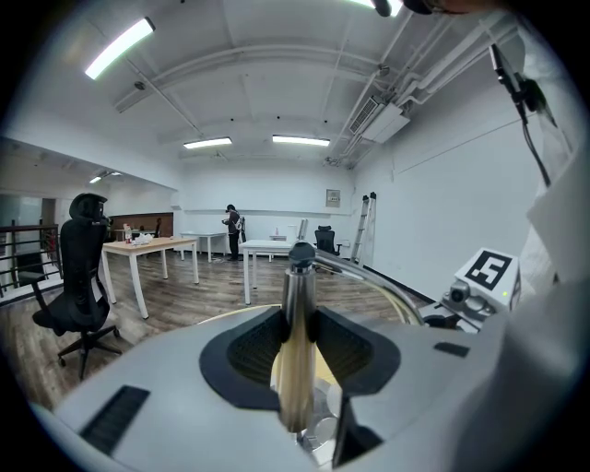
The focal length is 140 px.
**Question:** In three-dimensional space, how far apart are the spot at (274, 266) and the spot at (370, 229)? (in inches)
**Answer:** 99.8 in

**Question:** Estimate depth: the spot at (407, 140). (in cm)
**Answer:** 189.1 cm

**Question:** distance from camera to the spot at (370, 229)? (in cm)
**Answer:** 321.4 cm

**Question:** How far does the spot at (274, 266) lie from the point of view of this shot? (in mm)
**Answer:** 3296 mm

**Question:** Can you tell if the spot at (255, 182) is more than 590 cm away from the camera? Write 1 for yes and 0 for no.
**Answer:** 0

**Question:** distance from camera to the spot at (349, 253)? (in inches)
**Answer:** 164.9 in

